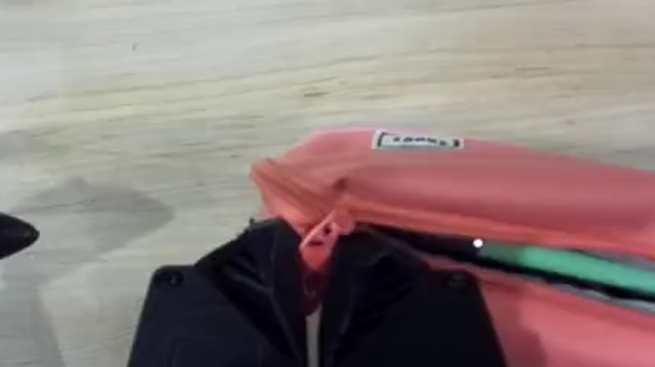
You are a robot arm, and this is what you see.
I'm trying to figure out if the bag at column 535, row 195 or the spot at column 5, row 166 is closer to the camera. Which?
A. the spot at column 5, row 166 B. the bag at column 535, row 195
B.
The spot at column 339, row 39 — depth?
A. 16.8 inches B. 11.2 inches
B.
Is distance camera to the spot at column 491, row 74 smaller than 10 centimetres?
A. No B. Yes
A.
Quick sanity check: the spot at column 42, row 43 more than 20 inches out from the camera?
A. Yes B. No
B.
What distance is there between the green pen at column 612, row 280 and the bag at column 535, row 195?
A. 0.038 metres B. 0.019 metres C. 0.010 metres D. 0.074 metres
A.
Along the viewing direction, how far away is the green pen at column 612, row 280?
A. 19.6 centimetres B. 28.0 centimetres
A.
